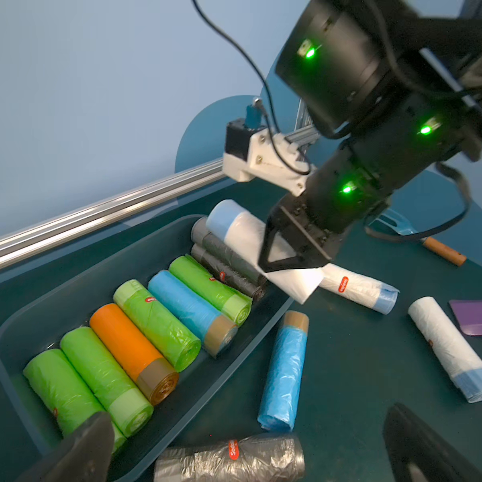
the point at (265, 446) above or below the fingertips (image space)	Below.
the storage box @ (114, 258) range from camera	15.8 inches.
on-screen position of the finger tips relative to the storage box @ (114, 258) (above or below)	Below.
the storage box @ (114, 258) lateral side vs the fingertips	Left.
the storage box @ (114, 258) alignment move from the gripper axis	Left 7.6 inches, down 3.6 inches.
